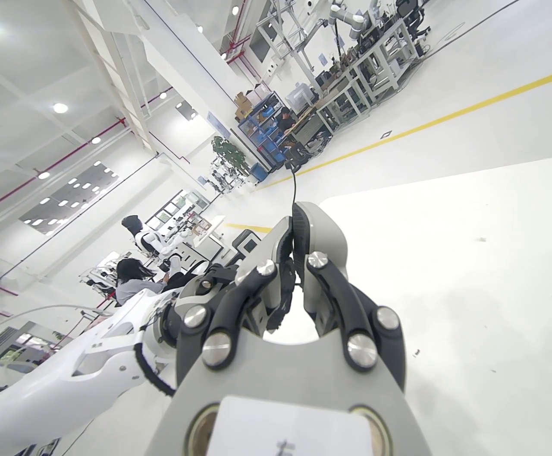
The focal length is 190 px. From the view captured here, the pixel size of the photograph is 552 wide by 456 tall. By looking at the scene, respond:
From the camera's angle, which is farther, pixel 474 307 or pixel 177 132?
pixel 177 132

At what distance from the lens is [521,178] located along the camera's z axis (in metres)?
0.33

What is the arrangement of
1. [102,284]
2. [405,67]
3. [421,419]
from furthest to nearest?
[102,284], [405,67], [421,419]

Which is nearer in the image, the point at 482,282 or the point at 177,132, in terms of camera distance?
the point at 482,282

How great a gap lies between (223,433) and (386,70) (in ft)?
14.12

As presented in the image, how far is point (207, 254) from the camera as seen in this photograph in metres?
3.29

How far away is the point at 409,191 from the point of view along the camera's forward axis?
0.49 meters

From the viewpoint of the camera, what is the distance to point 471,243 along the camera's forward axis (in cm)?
31.6

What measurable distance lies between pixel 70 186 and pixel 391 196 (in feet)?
26.56

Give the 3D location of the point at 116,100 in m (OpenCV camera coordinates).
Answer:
(-4.886, -3.127, 5.335)

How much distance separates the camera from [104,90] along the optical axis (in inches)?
195.77

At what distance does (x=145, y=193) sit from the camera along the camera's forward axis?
6.00 metres

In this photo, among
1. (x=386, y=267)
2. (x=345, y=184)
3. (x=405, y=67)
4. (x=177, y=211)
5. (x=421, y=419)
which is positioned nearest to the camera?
(x=421, y=419)

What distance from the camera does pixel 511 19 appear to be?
2202 mm

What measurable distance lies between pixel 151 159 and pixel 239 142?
340.5 cm

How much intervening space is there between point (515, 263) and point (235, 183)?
6278 mm

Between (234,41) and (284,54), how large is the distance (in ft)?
9.94

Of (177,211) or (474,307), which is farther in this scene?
(177,211)

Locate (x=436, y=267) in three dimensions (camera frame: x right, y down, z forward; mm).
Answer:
(244, 93, 325)

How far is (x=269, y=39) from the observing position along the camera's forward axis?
3617 mm

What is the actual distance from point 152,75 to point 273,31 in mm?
3713

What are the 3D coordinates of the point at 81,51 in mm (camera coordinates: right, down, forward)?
(-4414, -3378, 3969)

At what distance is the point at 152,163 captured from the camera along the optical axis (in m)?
6.17
